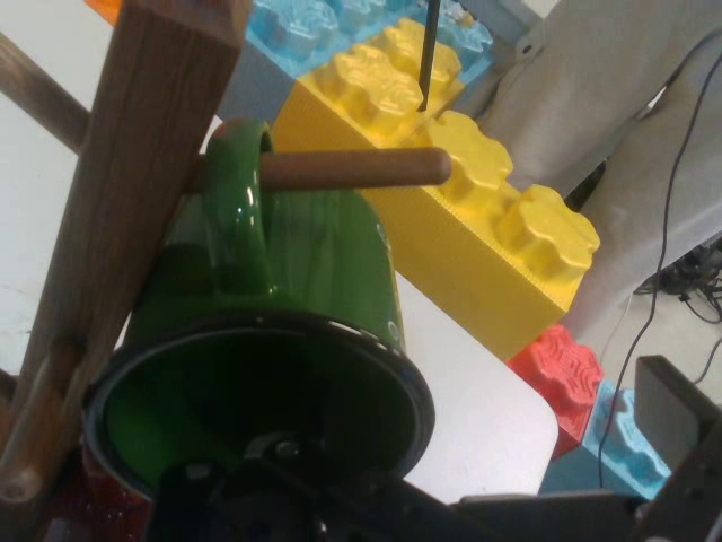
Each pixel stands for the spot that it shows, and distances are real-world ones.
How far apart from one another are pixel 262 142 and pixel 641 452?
2.903 ft

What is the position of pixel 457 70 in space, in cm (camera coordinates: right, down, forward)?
(13.8, -29.0, 99.4)

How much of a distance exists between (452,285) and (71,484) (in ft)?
2.150

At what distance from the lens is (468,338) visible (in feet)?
1.884

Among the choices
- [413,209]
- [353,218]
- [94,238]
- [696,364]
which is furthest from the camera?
[696,364]

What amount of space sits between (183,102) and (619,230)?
881mm

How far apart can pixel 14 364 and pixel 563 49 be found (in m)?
0.736

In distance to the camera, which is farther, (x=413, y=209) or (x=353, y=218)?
(x=413, y=209)

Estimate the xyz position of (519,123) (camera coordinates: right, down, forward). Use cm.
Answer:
(20.9, -19.5, 91.1)

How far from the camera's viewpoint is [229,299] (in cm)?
16.0

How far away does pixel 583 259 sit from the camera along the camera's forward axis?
0.843 meters

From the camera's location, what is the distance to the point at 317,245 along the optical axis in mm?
182

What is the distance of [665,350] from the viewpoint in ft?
5.671

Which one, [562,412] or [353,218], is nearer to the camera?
[353,218]

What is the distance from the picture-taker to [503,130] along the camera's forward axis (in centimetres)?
92.7

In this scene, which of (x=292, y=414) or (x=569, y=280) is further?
(x=569, y=280)

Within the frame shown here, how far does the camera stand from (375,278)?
0.189 meters

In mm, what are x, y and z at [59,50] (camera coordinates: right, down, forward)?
(-236, -171, 537)

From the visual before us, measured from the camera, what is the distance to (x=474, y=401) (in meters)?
0.532

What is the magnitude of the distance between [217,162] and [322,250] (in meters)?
0.040

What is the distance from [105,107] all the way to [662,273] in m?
1.815

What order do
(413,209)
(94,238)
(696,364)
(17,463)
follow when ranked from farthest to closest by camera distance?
(696,364)
(413,209)
(94,238)
(17,463)

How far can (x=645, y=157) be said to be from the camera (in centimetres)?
87.5
